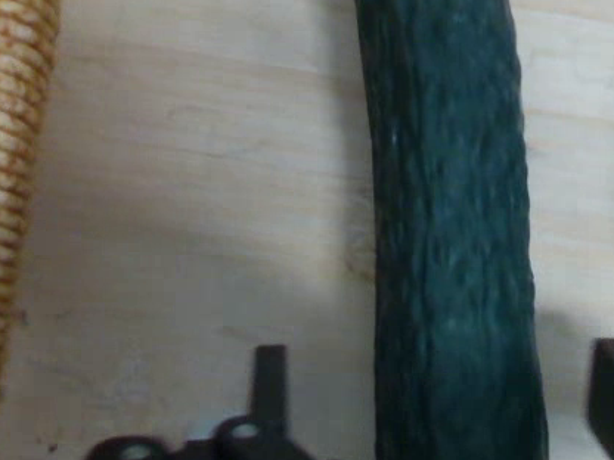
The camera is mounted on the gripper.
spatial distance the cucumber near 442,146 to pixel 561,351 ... 2.5 inches
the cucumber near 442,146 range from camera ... 7.5 inches
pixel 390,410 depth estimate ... 7.5 inches
